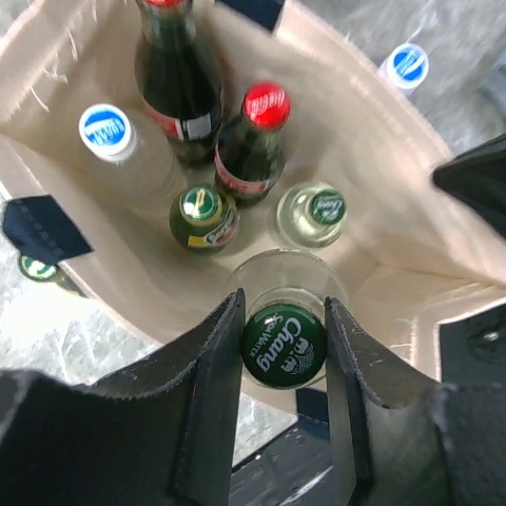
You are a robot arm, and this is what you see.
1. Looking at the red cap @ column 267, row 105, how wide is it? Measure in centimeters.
Roughly 3 cm.
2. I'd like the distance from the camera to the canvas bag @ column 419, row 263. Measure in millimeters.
Roughly 388 mm.
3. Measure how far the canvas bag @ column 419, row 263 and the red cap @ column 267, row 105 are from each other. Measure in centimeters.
Roughly 22 cm.
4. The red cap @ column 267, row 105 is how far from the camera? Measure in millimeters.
Roughly 232 mm.
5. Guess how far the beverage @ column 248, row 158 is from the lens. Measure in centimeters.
Roughly 29 cm.
